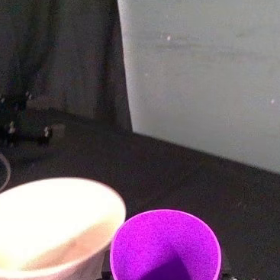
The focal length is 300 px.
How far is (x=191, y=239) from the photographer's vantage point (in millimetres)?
159

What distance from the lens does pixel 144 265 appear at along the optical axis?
0.551 ft

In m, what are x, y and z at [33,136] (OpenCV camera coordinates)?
(-0.137, -0.005, 0.389)

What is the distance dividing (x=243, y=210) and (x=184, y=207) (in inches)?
3.03

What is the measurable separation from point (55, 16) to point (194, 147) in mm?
562

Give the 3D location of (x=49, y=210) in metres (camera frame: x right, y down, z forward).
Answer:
(-0.095, 0.073, 0.312)

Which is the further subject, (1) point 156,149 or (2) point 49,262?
(1) point 156,149

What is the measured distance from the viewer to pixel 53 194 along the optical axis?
0.311m

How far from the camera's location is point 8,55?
2.696 feet

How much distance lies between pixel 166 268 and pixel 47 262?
167mm

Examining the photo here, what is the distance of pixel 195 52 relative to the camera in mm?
837

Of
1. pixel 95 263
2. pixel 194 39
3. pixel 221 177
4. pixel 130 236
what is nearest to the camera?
pixel 130 236

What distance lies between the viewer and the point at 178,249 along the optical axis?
0.165 metres

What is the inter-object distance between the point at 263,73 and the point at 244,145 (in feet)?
0.649

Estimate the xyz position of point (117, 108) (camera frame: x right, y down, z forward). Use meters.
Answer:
(-0.071, -0.097, 0.944)

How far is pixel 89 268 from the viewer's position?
213 mm

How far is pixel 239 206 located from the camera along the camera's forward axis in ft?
1.296

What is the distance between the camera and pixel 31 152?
0.577 metres

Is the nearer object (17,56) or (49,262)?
(49,262)

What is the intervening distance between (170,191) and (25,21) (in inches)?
25.98

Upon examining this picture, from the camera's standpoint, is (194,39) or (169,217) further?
(194,39)

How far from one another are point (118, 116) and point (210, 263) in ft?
2.681

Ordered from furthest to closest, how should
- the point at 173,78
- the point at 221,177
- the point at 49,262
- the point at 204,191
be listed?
the point at 173,78 > the point at 221,177 > the point at 204,191 > the point at 49,262
